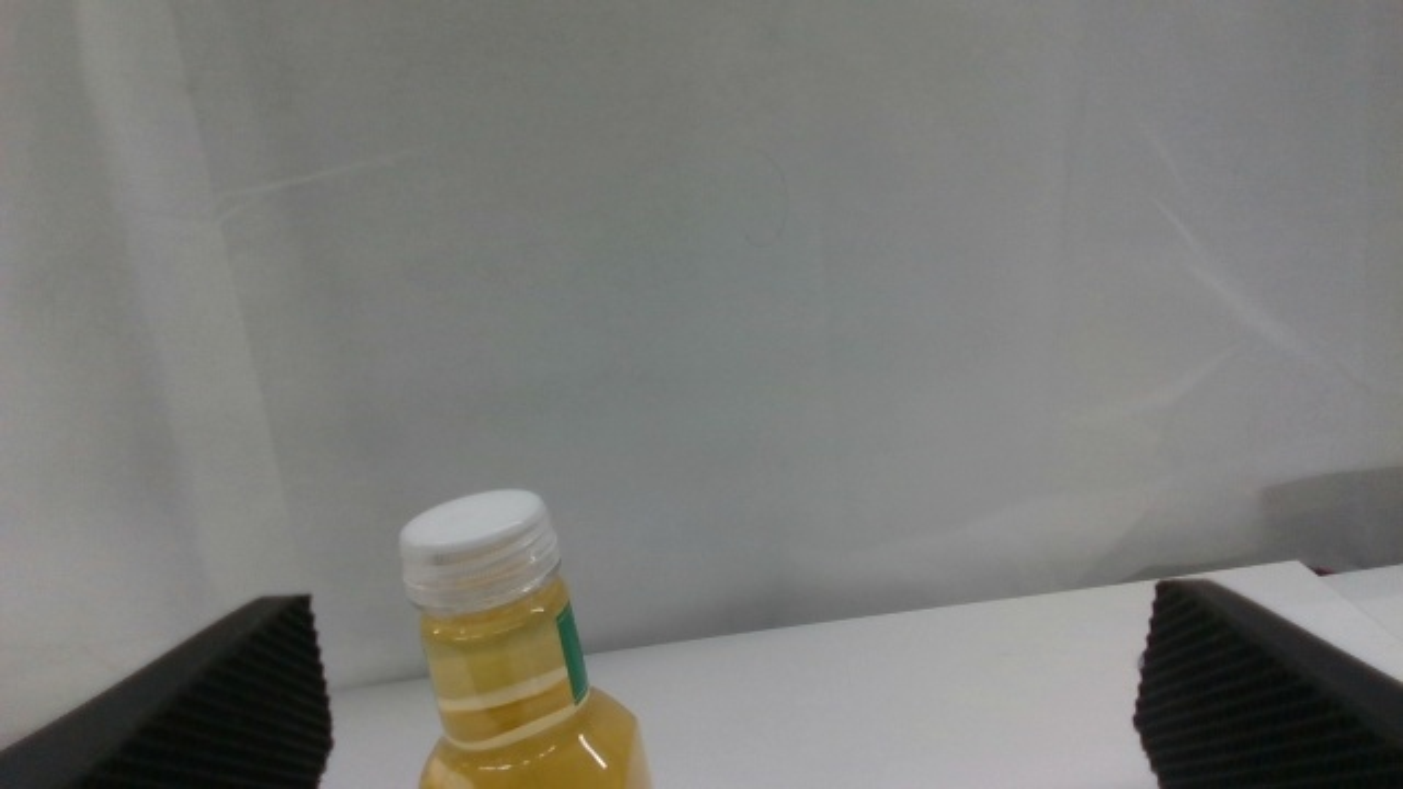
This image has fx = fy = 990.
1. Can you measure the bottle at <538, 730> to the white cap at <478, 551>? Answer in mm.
~49 mm
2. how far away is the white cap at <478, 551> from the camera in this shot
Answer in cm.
~23.8 cm
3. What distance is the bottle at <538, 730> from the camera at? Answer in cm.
~24.9 cm
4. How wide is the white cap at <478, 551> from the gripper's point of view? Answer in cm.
~3.7 cm
